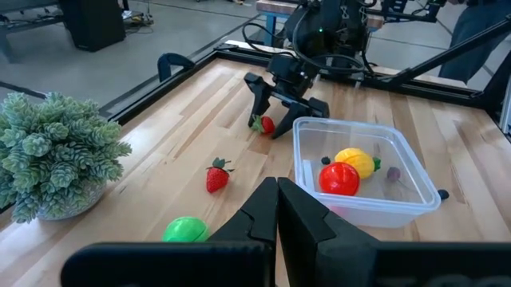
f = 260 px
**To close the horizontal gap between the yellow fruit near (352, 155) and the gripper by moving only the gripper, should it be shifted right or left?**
right

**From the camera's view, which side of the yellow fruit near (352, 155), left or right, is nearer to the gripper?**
left

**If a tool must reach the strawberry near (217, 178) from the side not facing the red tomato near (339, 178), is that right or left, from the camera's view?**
left

